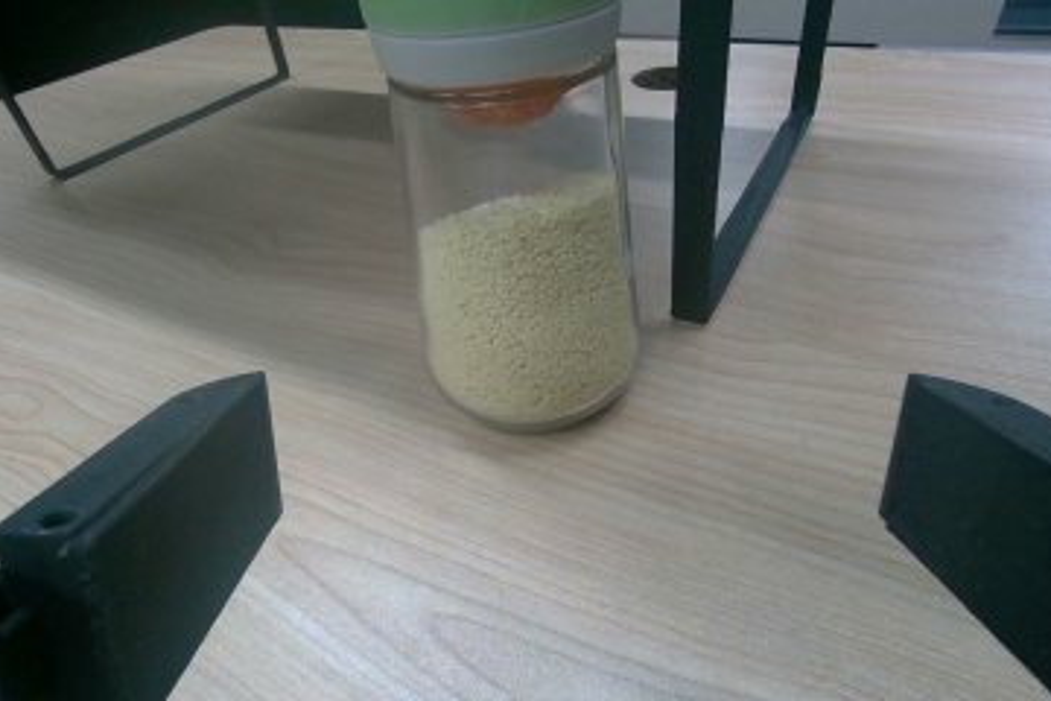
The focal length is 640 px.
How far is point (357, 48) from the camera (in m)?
0.553
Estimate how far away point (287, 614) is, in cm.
15.0
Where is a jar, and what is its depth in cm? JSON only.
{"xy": [506, 141], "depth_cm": 13.5}
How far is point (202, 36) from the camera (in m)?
0.642
